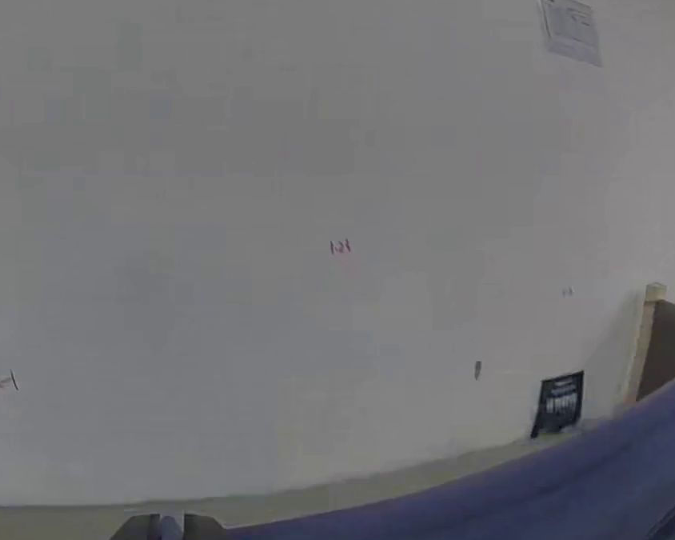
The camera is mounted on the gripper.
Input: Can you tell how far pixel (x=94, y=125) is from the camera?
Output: 64.9cm
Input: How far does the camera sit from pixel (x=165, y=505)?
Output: 76.4cm
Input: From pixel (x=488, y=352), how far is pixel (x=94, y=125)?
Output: 90.0cm
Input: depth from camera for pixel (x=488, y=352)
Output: 98.8cm
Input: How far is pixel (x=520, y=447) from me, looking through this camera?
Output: 102.0cm
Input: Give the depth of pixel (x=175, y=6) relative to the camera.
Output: 66.7cm
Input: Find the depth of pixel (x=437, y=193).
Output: 87.8cm
